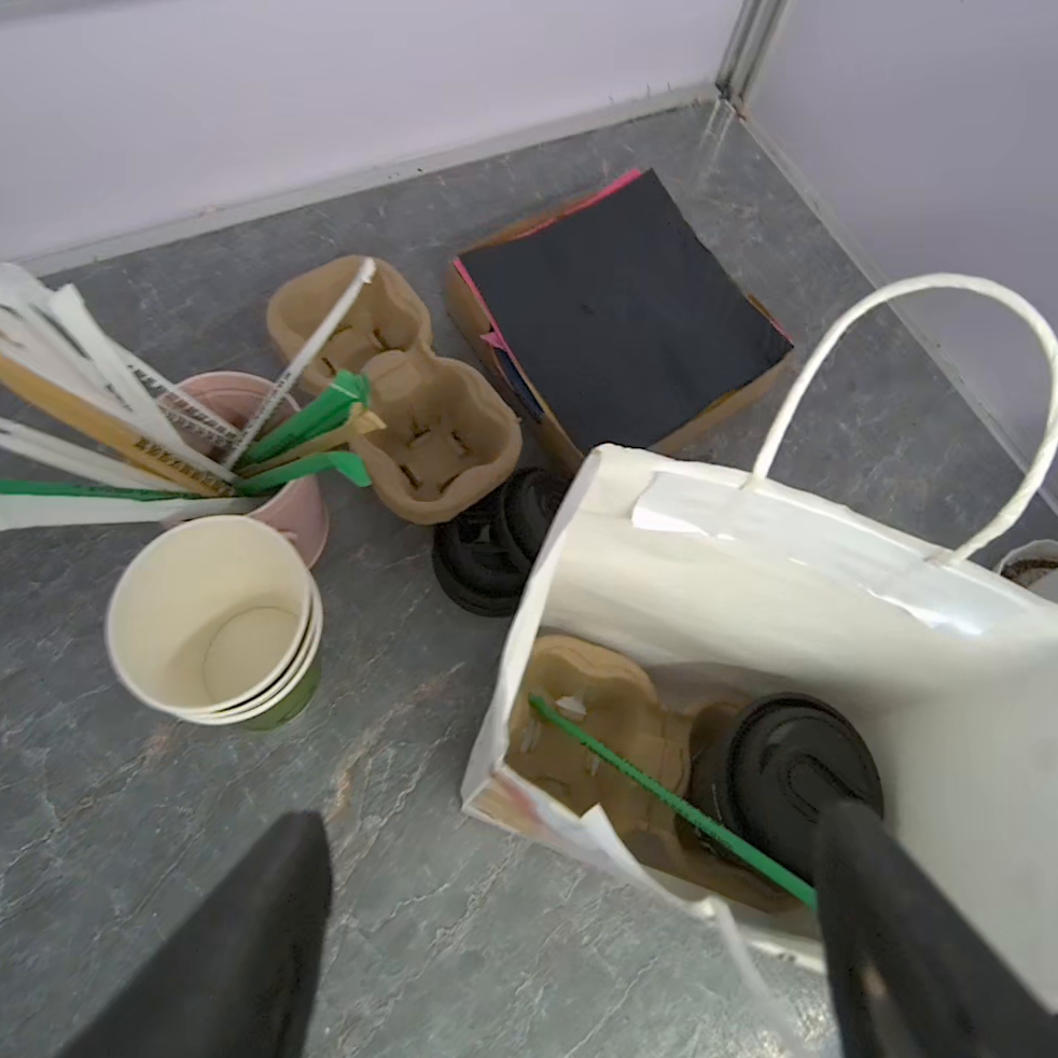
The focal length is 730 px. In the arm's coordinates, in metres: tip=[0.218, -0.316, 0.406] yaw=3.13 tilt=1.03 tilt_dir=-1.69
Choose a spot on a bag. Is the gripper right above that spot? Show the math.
Bag: pixel (699, 567)
Spot straight below the gripper: (438, 905)
Offset right in the picture ≈ 0.098 m
Offset up in the picture ≈ 0.119 m
Picture right, in the arm's axes = (cos(yaw), sin(yaw)) = (cos(3.13), sin(3.13)) = (-1.000, 0.012)
Picture up, in the arm's axes = (-sin(yaw), cos(yaw)) = (-0.012, -1.000)
Move = offset right · picture right + offset up · picture up = 0.098 · (-1.000, 0.012) + 0.119 · (-0.012, -1.000) = (-0.099, -0.118) m
New position = tip + move = (0.218, -0.316) + (-0.099, -0.118) = (0.119, -0.434) m
Distance to move = √((-0.099)² + (-0.118)²) = 0.154 m
Lined up (within 0.02 m)? 0.154 ≥ 0.02, so no
